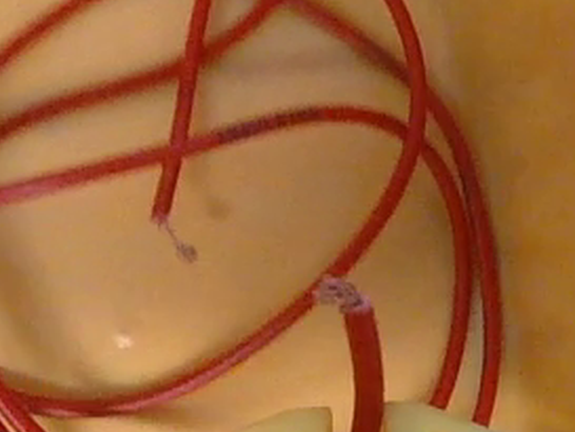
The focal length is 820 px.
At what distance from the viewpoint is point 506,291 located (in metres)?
0.15

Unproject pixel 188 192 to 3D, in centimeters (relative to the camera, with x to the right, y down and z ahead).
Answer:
(-1.9, -0.5, 15.9)

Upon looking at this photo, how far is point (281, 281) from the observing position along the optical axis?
0.16 metres

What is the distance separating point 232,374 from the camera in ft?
0.51

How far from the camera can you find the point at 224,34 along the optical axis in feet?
0.52

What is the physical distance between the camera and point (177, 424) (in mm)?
156

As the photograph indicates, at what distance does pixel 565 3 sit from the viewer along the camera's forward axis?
0.391 ft

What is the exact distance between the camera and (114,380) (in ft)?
0.51

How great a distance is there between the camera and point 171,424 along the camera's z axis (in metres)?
0.16

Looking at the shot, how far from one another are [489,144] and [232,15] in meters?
0.06

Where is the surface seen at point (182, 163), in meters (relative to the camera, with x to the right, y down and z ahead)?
(-0.020, -0.010, 0.159)

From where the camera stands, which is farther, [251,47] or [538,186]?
[251,47]

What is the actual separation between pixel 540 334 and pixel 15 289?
95mm

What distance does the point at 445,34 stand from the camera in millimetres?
159

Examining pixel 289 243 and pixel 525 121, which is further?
pixel 289 243

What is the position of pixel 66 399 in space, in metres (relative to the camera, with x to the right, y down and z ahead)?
(-0.040, 0.033, 0.155)

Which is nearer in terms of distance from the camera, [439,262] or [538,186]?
[538,186]

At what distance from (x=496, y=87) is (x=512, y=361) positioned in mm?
50

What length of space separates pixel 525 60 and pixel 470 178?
2.9cm

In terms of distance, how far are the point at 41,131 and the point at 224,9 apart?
4.2cm

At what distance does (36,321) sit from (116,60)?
0.168ft
